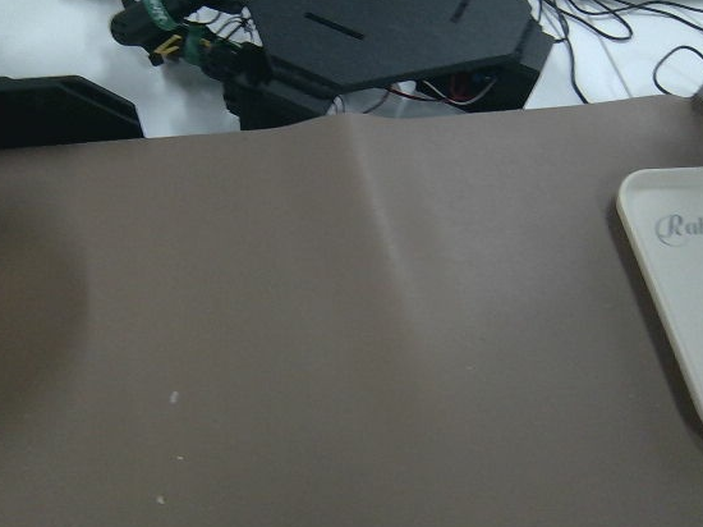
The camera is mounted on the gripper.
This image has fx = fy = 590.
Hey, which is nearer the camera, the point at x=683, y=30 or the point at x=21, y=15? Of the point at x=21, y=15 and the point at x=683, y=30, the one nearer the lens is the point at x=21, y=15.
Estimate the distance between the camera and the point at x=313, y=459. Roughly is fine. The z-distance from the camera to the point at x=313, y=459 is 353 mm.
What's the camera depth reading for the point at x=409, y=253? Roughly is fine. Looking through the camera, the point at x=409, y=253 is about 428 mm away.
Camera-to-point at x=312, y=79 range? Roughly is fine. The camera depth at the point at x=312, y=79 is 473 mm.
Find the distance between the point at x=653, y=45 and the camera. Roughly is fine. The depth of the point at x=653, y=45 is 735 mm.
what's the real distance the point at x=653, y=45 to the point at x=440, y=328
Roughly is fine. Going straight from the point at x=653, y=45 to the point at x=440, y=328 covers 544 mm.
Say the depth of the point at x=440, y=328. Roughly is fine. The point at x=440, y=328 appears at a camera distance of 403 mm.
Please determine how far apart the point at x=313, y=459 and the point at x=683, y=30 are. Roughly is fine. distance from the point at x=313, y=459 to the point at x=683, y=30 is roughly 714 mm
